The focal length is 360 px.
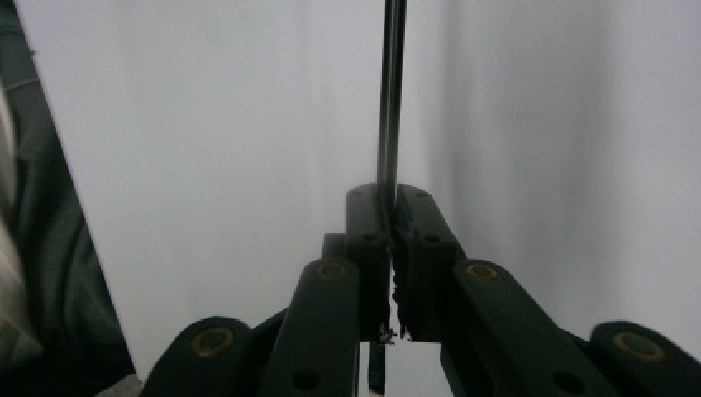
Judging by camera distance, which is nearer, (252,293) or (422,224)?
(422,224)

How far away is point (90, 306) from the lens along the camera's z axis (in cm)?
27.7

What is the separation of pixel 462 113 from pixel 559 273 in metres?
0.099

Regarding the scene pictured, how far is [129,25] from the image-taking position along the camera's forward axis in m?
0.188

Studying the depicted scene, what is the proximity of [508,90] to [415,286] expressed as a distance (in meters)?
0.137

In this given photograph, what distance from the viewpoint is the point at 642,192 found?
0.584 feet

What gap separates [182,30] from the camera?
186 mm

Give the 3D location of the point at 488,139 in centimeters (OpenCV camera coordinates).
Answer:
(7.0, -2.9, 18.1)

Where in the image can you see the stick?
(391, 100)

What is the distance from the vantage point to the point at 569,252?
186 mm

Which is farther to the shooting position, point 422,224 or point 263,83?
point 263,83

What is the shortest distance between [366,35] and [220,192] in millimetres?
113

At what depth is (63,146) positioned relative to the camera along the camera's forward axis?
204mm

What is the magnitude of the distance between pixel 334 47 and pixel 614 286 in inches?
7.52

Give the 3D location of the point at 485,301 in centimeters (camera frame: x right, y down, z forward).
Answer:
(2.4, 1.8, 6.3)

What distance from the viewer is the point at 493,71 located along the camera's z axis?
17.5 cm

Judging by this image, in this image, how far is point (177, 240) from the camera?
20.7 cm
